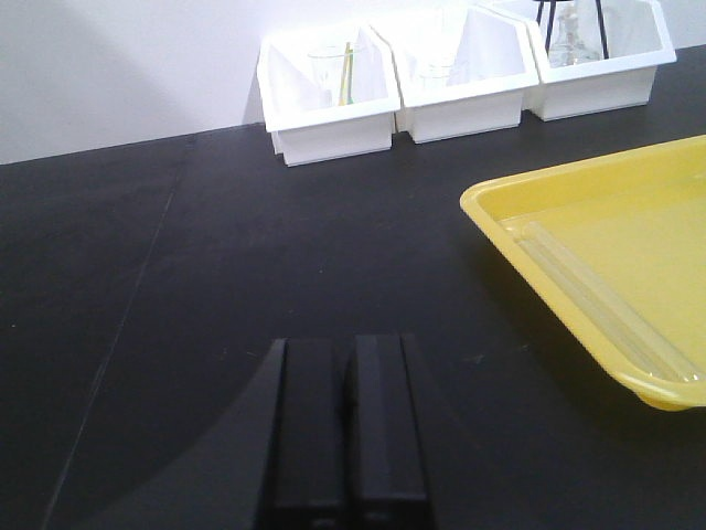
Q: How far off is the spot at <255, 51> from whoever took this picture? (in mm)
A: 789 mm
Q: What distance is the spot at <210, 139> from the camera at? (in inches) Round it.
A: 31 in
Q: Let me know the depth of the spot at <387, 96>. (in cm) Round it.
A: 62 cm
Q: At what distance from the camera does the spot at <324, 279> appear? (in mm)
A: 437 mm
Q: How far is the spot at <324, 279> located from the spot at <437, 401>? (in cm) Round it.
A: 35 cm
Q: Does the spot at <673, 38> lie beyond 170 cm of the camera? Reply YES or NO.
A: NO
